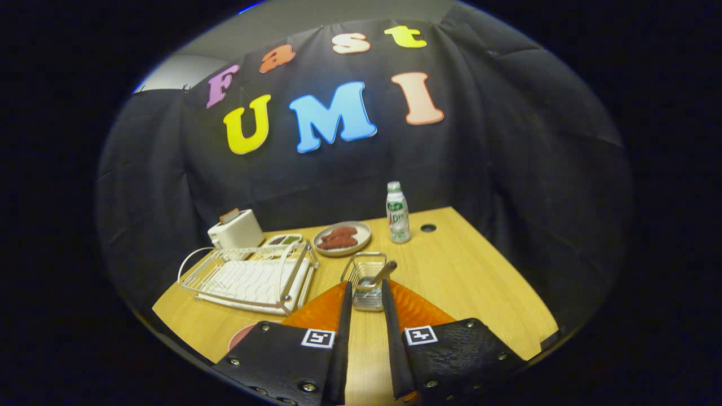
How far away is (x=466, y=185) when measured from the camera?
71.6cm

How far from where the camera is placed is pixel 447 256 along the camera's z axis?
426 mm

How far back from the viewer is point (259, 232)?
699 millimetres

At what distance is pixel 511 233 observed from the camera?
61.3 cm

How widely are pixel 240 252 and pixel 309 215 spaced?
36.8 cm

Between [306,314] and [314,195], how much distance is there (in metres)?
0.73

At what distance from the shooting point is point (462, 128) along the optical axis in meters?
0.63

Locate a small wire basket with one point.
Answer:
(368, 278)

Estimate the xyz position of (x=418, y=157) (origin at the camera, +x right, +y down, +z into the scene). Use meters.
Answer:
(0.209, -0.242, 0.693)

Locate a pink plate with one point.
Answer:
[241,336]

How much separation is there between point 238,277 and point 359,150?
0.69 meters

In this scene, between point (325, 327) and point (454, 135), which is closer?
point (325, 327)

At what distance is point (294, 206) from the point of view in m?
0.80

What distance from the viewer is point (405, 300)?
0.346 feet

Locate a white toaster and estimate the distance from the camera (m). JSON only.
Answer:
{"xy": [236, 229], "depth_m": 0.562}

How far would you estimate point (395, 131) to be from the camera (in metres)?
0.66

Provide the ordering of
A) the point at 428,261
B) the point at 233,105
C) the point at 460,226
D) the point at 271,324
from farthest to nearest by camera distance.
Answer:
the point at 233,105
the point at 460,226
the point at 428,261
the point at 271,324

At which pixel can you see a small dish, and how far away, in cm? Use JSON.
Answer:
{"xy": [285, 240], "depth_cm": 67.6}

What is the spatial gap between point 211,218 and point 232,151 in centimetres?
47.2

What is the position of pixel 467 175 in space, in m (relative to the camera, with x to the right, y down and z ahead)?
(0.439, -0.174, 0.700)

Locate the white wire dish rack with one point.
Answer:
(249, 276)

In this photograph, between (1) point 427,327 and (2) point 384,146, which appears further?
(2) point 384,146

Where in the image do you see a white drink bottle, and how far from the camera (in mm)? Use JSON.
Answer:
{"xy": [397, 212], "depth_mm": 505}
